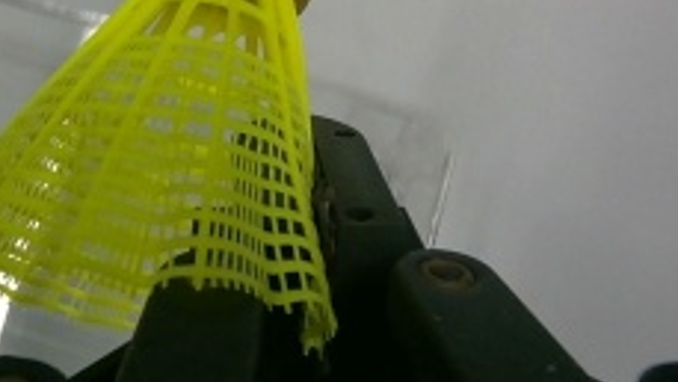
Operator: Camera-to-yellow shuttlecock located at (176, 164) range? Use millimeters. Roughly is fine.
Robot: 77
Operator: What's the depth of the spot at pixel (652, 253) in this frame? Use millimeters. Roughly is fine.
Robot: 275
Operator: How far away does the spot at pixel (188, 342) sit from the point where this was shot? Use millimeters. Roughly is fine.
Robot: 63
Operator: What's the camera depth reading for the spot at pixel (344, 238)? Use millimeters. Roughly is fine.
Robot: 82
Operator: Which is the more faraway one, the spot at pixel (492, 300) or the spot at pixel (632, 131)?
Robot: spot at pixel (632, 131)
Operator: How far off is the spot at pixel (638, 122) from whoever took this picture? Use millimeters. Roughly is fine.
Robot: 277
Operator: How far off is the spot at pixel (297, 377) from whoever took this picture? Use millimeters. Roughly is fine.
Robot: 79
